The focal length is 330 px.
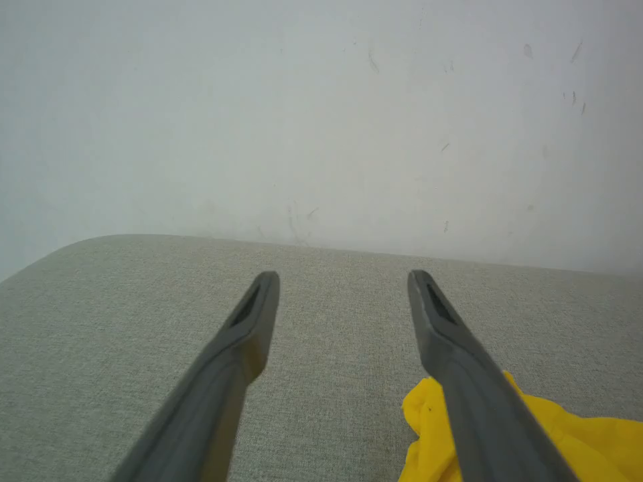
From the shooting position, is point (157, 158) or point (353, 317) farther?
point (157, 158)

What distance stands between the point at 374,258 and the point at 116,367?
0.922ft

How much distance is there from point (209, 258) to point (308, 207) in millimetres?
200

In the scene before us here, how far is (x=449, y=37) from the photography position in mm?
408

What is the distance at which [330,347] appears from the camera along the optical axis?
10.66 inches

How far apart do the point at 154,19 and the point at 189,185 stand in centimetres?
24.4

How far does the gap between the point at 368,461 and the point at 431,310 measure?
154 millimetres

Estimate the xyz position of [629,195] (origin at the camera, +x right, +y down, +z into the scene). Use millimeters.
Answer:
(478, -71, 457)

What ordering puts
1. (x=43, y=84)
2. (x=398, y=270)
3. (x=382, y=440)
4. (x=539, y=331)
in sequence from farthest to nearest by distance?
(x=43, y=84) → (x=398, y=270) → (x=539, y=331) → (x=382, y=440)

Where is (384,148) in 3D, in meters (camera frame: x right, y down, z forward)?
(0.095, -0.140, 0.495)

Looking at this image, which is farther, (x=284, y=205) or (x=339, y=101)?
(x=284, y=205)

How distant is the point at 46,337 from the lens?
29.5cm

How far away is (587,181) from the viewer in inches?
18.13

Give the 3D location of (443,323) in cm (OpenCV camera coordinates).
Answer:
(3.0, 2.1, 8.0)

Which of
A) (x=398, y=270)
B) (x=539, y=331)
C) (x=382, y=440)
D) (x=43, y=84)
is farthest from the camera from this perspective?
(x=43, y=84)

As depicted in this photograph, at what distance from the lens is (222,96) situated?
0.50 metres

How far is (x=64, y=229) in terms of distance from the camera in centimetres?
68.2

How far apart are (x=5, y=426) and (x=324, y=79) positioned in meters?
0.47

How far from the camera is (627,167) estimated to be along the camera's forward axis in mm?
438

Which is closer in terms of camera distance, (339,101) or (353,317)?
(353,317)

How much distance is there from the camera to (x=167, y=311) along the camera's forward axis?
0.32 metres

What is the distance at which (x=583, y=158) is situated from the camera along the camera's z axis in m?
0.45

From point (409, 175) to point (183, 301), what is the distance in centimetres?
35.9
